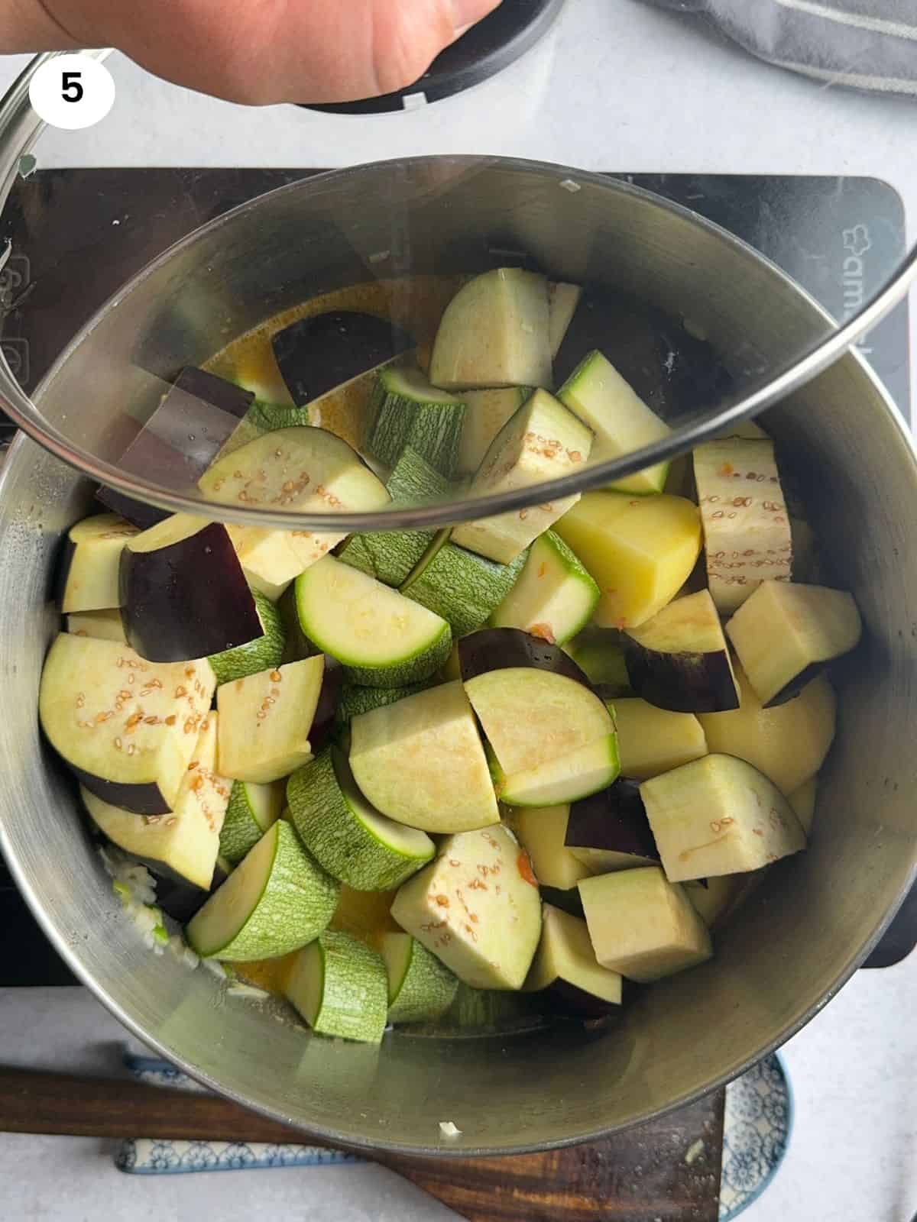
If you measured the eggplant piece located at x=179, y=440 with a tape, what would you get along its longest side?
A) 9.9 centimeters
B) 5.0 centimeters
B) 5.0 centimeters
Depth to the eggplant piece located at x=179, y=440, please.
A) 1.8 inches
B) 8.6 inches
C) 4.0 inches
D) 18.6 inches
D) 18.6 inches
